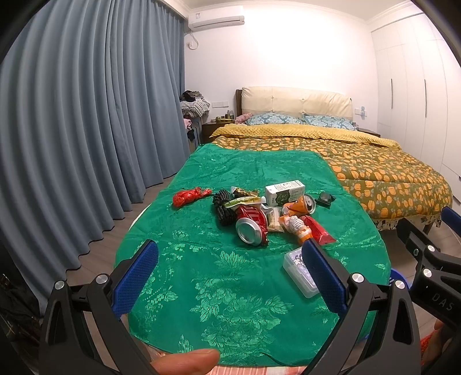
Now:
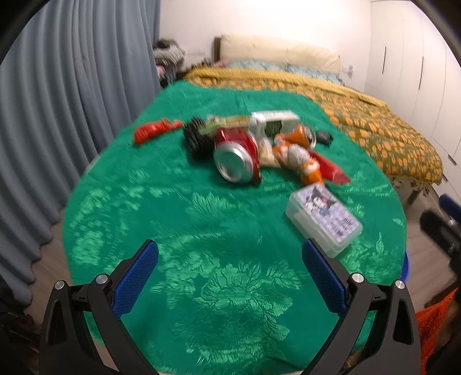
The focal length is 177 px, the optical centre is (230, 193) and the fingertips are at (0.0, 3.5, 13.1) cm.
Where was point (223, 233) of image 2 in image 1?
[239, 278]
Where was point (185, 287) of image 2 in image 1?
[213, 309]
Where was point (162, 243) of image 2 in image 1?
[199, 282]
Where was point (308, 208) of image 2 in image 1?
[295, 264]
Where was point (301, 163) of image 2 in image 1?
[297, 230]
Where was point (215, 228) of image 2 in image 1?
[234, 275]
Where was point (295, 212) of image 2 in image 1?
[288, 266]
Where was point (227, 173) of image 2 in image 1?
[244, 237]
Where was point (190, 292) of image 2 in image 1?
[216, 312]
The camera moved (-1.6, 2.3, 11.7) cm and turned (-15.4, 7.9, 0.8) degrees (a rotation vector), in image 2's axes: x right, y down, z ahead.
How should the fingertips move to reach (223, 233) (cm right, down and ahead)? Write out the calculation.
In image 1: (239, 278)
Lens distortion: small
Without the rotation = (239, 278) rotated by (15.4, -7.9, -0.8) degrees = (215, 225)
Shift in x = 215 − 223 = -8 px, too small to triangulate
Estimated depth ≈ 20.0 cm
Right of the camera = (x − centre x) × depth / focal length = (223 − 230) × 20.0 / 177 = -0.8 cm
Down from the camera = (y − centre y) × depth / focal length = (233 − 193) × 20.0 / 177 = 4.5 cm
Offset = (right, down, depth) − fingertips = (-0.8, 4.5, 20.0) − (0.0, 3.5, 13.1) = (-0.8, 1.0, 6.9) cm
If I closed now, would that point be between the fingertips? no
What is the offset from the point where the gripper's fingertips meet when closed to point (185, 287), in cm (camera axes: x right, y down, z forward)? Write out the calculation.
In image 1: (213, 309)
Lens distortion: too large to triangulate
Estimated depth ≈ 15.4 cm
Right of the camera ≈ -4.4 cm
Down from the camera ≈ 9.4 cm
Offset = (right, down, depth) − fingertips = (-4.4, 9.4, 15.4) − (0.0, 3.5, 13.1) = (-4.4, 5.9, 2.3) cm
If I closed now, would that point be between the fingertips? no
